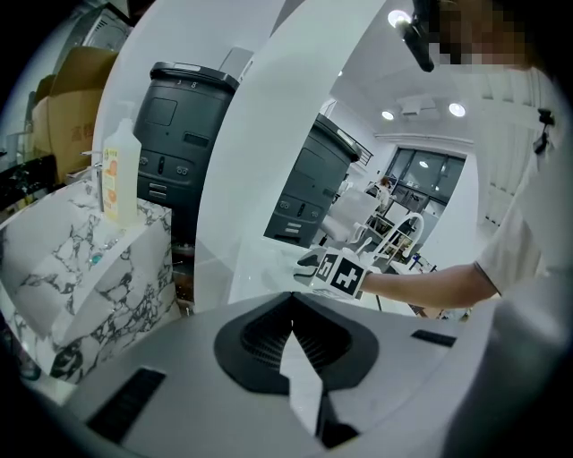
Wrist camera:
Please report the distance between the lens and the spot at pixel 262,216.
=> Depth: 405 mm.
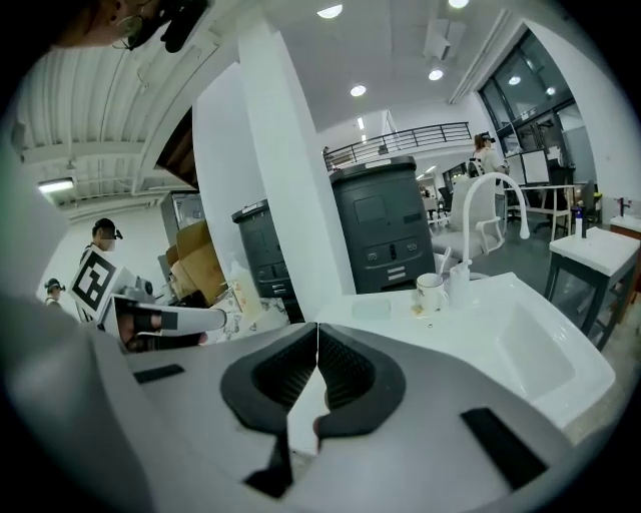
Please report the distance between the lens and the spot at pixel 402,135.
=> Depth: 4194 mm.
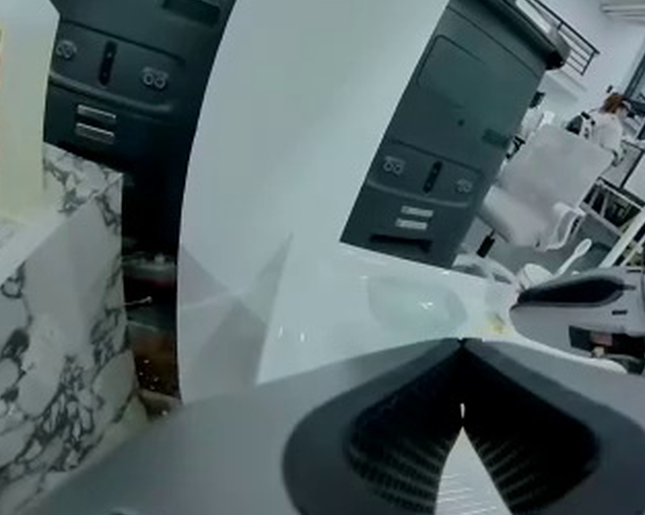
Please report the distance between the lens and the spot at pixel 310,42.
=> Depth: 297 mm.
